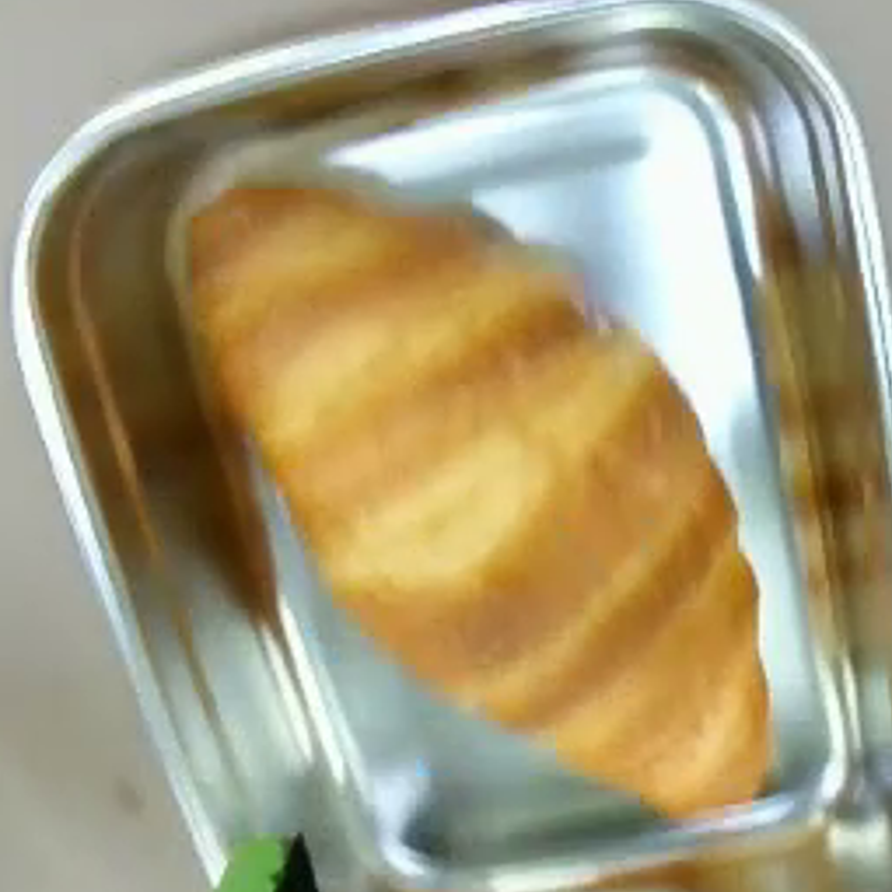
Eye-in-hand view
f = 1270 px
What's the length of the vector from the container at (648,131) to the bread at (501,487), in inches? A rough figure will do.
roughly 3 in
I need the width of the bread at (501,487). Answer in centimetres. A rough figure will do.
roughly 7 cm
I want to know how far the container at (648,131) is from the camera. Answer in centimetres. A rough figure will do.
roughly 22 cm
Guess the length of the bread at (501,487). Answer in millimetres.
roughly 129 mm
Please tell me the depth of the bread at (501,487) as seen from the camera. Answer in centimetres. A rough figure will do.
roughly 20 cm
